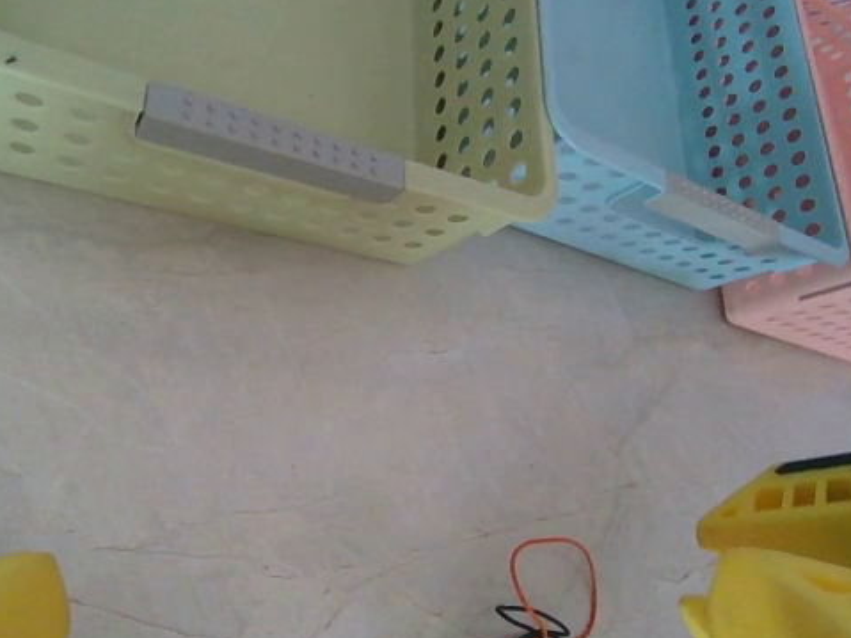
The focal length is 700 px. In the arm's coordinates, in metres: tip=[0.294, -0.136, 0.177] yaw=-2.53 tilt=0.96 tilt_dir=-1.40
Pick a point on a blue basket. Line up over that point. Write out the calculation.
Blue basket: at (693, 157)
Where the gripper would land: (120, 596)
Error right in the image: about 0.313 m
Error up in the image: about 0.259 m
Image right, in the arm's axes = (cos(yaw), sin(yaw)) = (cos(-2.53), sin(-2.53)) = (-0.819, -0.574)
Image up, in the arm's axes = (-sin(yaw), cos(yaw)) = (0.574, -0.819)
Move = error right * image right + error up * image up = 0.313 * (-0.819, -0.574) + 0.259 * (0.574, -0.819) = (-0.108, -0.392) m
New position = tip + move = (0.294, -0.136) + (-0.108, -0.392) = (0.186, -0.528) m
Length of the move = sqrt((-0.108)^2 + (-0.392)^2) = 0.407 m
Lined up to begin with (within 0.02 m)? 0.407 >= 0.02, so no
